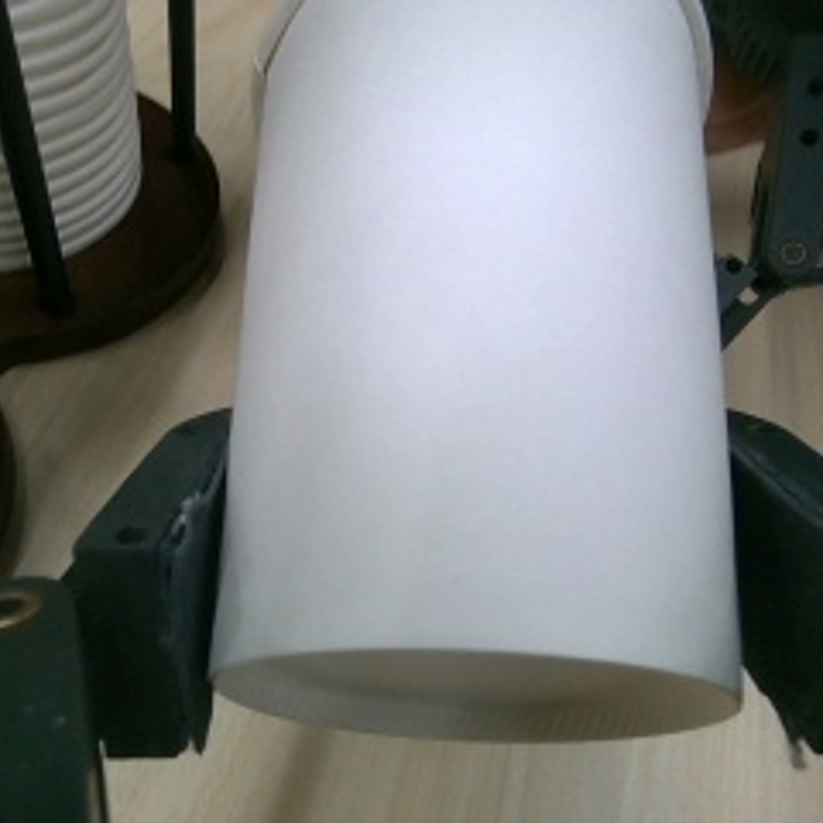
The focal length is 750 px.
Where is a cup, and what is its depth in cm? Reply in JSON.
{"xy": [478, 382], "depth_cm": 6.5}
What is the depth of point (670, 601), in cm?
6.4
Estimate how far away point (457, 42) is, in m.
0.074
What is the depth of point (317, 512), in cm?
6.6
